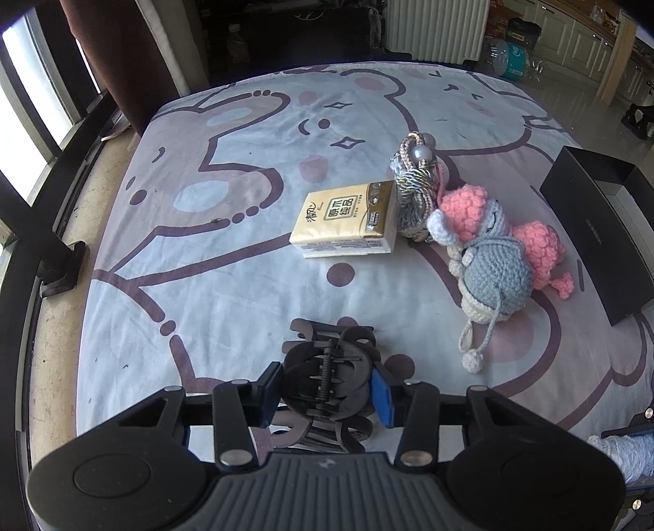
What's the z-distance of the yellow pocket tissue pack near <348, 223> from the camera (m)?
0.20 m
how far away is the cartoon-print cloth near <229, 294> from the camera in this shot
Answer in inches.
9 in
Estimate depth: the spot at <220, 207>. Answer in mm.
270 mm
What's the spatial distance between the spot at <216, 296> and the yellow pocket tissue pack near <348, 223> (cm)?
11 cm
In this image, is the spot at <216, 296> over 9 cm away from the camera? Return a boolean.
true
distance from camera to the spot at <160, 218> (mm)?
274 mm
